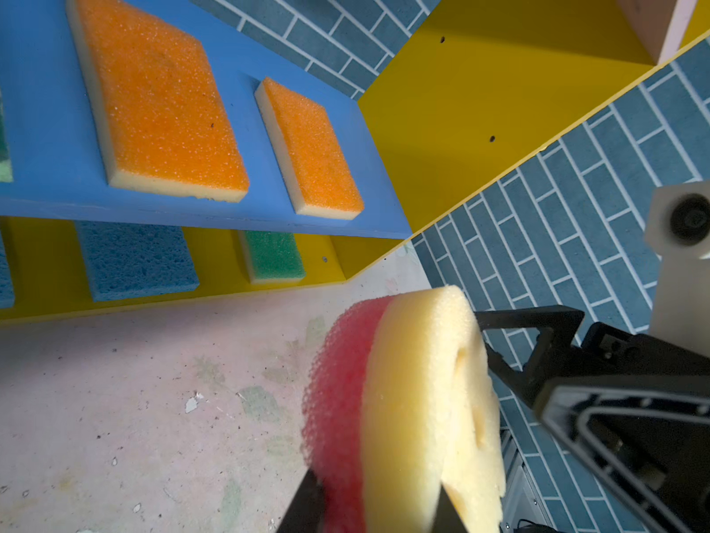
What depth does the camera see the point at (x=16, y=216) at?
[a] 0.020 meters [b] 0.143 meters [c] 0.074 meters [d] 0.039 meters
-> [b]
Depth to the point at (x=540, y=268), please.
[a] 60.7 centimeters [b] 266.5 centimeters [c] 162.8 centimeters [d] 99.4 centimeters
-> [a]
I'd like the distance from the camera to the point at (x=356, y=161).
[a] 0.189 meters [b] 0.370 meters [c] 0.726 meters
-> [b]
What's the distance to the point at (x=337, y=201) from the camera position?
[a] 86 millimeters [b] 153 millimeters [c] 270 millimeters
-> [c]
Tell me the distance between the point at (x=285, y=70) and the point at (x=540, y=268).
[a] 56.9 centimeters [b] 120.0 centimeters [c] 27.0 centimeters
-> [a]
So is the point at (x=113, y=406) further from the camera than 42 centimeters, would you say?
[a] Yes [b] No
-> [b]
